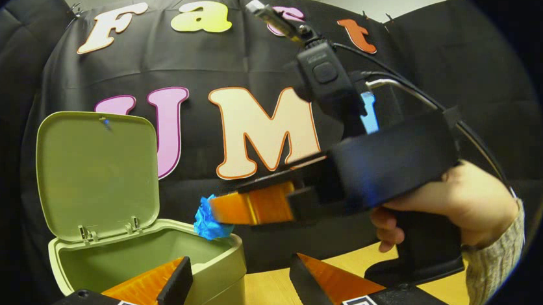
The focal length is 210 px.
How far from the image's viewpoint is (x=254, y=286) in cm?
43.3

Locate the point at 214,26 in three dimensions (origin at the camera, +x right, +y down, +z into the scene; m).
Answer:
(-0.179, -0.526, 0.595)

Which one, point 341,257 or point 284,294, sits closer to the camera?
point 284,294

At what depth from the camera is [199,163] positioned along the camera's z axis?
526 millimetres

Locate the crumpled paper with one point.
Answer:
[208, 223]

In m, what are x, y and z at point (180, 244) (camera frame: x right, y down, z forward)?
(-0.138, 0.164, 0.270)

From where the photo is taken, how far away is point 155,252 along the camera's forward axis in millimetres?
253

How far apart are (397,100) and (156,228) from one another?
1003 millimetres

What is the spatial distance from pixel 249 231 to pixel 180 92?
49.1 cm

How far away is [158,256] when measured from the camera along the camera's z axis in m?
0.255

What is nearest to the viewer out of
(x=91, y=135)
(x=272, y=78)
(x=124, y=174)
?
(x=91, y=135)

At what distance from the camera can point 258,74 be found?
2.029ft

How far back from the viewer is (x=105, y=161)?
200mm

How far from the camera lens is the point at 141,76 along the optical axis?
48.5 cm

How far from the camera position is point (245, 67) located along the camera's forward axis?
0.609 meters

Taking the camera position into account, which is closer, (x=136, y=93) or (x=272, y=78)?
(x=136, y=93)

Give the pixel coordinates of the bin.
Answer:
(212,261)

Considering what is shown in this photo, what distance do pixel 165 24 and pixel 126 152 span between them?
0.636 m

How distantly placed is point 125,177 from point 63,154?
3.98 inches
